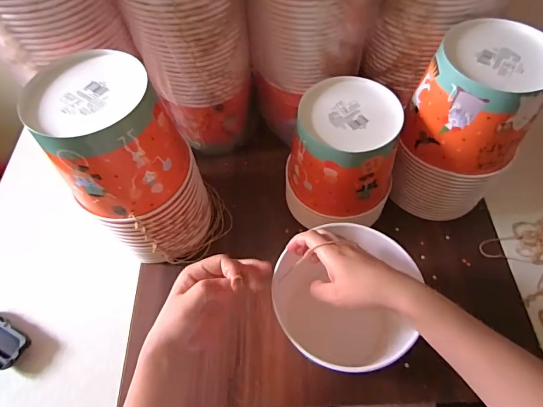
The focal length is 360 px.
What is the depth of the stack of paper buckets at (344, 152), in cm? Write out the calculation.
Edges: (344, 76), (344, 222)
True size: about 20.8 cm
Size in the image = 222 - 76 = 146 px
Depth = focal length * true size / size in the image = 360 * 20.8 / 146 = 51.3 cm
